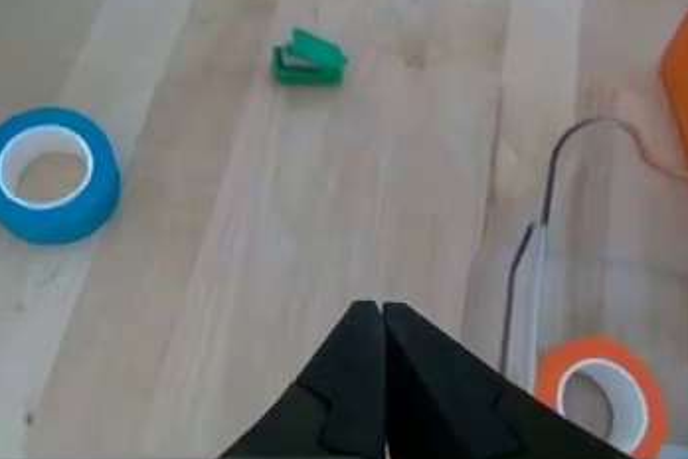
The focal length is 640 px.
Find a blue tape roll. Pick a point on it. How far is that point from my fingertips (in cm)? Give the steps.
Where the fingertips would meet: pixel (377, 324), depth ≈ 11.0 cm
Blue tape roll: pixel (50, 129), depth ≈ 30.3 cm
Forward = object depth − fingertip depth = 30.3 − 11.0 = 19.3 cm
Right of the fingertips ≈ -13.7 cm
Down from the fingertips ≈ -5.8 cm
Straight-line distance = √(forward² + right² + down²) = √(19.3² + (-13.7)² + (-5.8)²) = 24.4 cm
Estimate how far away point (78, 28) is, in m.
0.353
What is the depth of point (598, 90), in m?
0.388
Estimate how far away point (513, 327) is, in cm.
32.4
